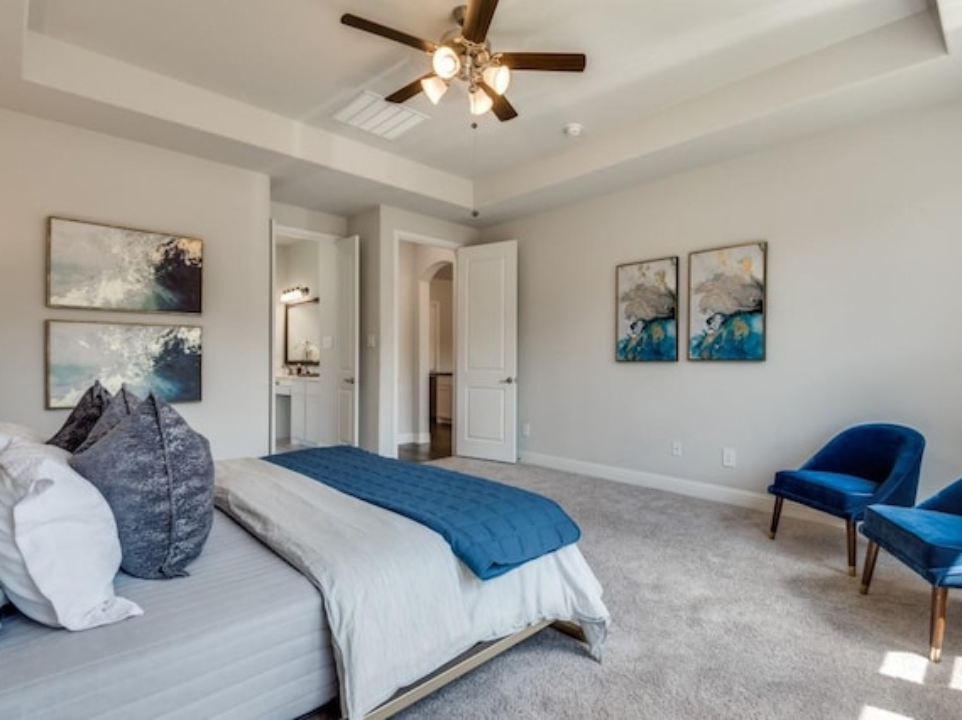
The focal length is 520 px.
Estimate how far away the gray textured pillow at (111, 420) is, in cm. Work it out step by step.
Edge pixels: (132, 392), (74, 454)
Real size ≈ 28.1 cm
Apparent size = sqrt((132 - 74)^2 + (454 - 392)^2) = 85 px
Depth = focal length * real size / apparent size = 520 * 28.1 / 85 = 171.9 cm
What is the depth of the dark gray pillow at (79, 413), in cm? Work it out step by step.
Edge pixels: (104, 387), (58, 448)
Real size ≈ 28.7 cm
Apparent size = sqrt((104 - 58)^2 + (448 - 387)^2) = 76 px
Depth = focal length * real size / apparent size = 520 * 28.7 / 76 = 196.4 cm
